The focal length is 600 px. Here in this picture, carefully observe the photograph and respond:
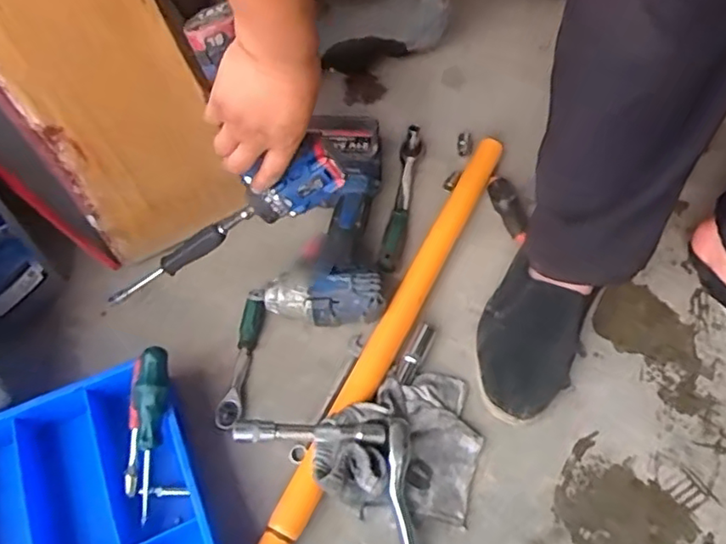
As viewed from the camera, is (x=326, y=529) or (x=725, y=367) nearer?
(x=326, y=529)

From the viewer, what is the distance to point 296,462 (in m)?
0.620

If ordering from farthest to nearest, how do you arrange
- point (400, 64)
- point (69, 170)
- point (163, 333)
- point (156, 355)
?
point (400, 64)
point (163, 333)
point (69, 170)
point (156, 355)

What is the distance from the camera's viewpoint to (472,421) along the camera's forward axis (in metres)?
0.633

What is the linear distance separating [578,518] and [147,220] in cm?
56.4

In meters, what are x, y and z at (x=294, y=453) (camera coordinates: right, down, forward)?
(-0.071, 0.188, 0.622)

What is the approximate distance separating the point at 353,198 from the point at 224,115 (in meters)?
0.240

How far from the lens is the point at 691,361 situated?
66.6 cm

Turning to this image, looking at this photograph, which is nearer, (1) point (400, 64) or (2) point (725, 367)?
(2) point (725, 367)

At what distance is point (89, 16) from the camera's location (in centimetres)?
55.4

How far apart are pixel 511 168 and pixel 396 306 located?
27.8cm

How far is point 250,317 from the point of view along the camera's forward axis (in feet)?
2.269

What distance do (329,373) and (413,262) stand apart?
0.161 meters

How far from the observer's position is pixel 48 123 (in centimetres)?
59.7

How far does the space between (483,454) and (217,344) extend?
0.315 meters

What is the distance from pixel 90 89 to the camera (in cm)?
59.4

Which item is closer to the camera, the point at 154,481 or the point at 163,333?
the point at 154,481

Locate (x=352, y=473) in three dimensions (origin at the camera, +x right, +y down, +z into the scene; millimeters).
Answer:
(-10, 195, 581)

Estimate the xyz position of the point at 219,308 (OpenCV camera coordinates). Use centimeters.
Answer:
(-17.1, 4.4, 71.9)

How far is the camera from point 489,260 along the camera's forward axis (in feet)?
2.409

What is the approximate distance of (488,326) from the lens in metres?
0.659

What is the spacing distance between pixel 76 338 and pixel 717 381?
718 mm

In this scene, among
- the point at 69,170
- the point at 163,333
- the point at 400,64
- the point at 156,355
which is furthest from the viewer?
the point at 400,64
